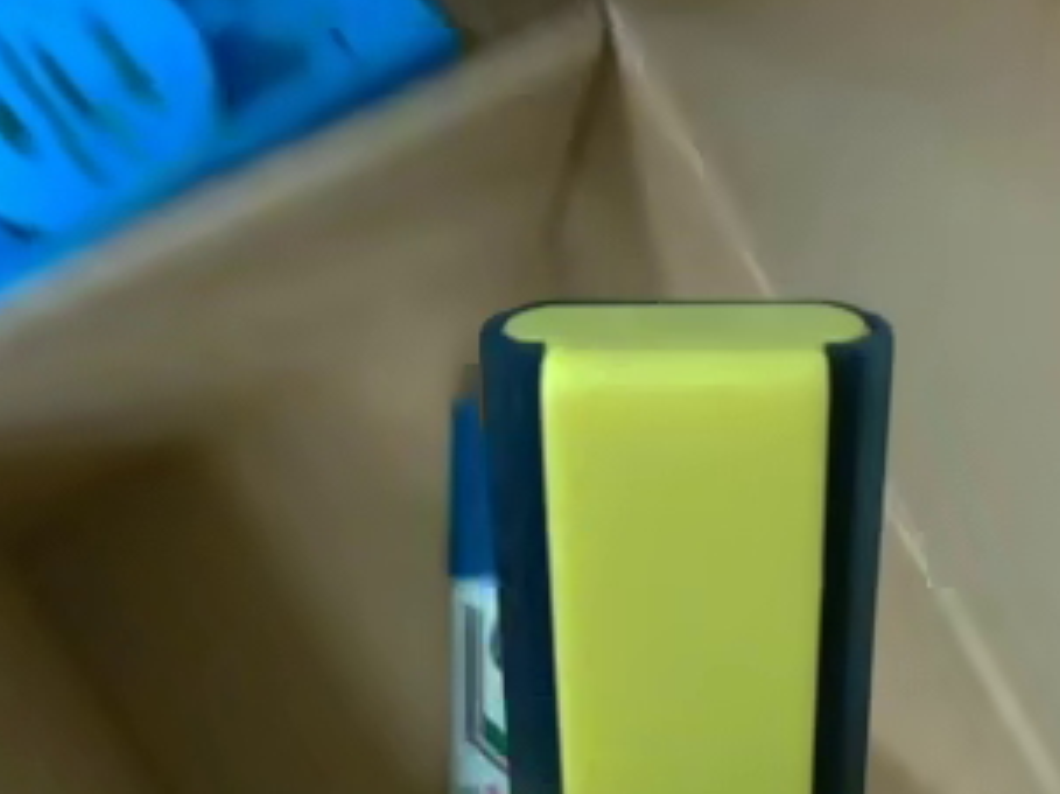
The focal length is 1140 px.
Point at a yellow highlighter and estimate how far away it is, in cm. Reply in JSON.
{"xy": [683, 417], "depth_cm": 6.7}
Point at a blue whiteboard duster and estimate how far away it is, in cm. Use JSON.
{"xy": [162, 40], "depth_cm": 22.5}
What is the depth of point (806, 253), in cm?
17.9
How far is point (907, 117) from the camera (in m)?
0.205
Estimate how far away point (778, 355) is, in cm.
6.7
